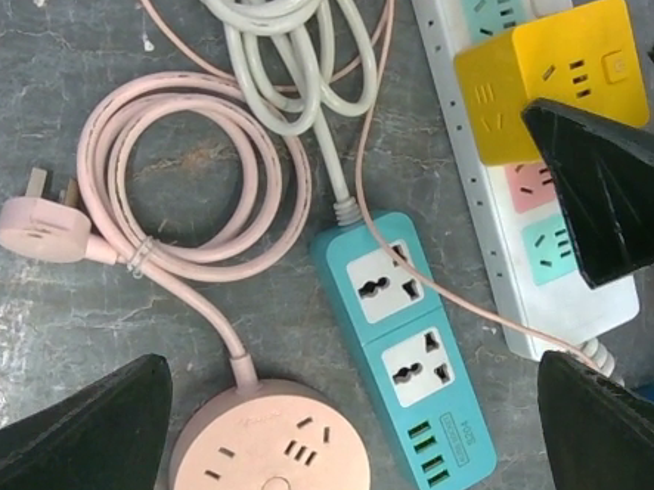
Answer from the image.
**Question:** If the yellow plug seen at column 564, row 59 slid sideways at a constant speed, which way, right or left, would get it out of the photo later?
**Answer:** left

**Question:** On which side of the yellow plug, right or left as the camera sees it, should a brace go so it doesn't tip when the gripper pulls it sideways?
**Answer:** left

